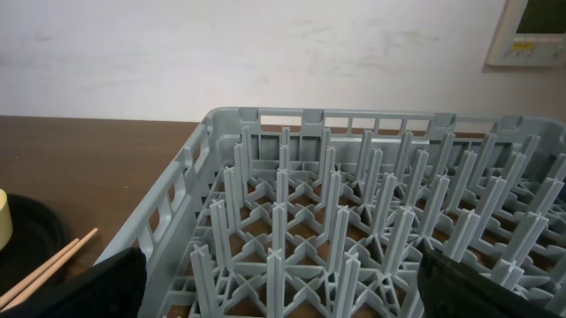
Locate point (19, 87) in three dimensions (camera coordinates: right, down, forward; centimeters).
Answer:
(-58.2, -15.9, 63.5)

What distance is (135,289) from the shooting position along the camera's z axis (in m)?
0.089

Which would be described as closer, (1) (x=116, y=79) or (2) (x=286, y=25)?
(2) (x=286, y=25)

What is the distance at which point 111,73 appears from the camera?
605 mm

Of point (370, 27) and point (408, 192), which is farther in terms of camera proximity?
point (370, 27)

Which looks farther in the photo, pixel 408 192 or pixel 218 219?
pixel 408 192

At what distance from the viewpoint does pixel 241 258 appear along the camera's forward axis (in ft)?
0.955

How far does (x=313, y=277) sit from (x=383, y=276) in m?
0.066

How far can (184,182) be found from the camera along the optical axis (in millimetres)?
301

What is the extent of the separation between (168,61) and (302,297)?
1.718ft

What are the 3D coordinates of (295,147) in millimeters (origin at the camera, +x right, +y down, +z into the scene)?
(24, -16, 446)

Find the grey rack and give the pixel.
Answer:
(353,212)

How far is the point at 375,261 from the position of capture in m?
0.287

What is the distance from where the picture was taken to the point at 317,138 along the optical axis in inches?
17.17

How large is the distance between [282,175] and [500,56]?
507 millimetres

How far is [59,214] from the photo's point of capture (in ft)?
1.217

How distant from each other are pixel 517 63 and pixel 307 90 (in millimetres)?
391

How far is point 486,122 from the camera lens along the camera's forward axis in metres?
0.414
